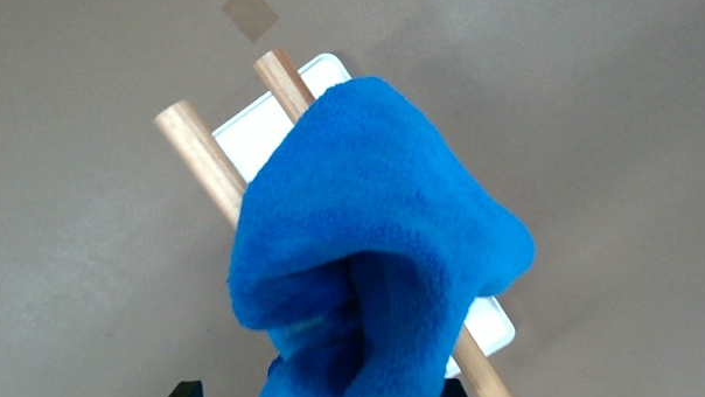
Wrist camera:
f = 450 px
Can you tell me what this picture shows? A fuzzy blue cloth is bunched up over two wooden rods and a white flat object, all against a plain brownish surface.
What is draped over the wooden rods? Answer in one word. Towel
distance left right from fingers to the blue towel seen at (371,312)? right: 17 millimeters
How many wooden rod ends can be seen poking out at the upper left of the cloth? There are two wooden rod ends.
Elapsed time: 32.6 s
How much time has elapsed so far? 32.6 seconds
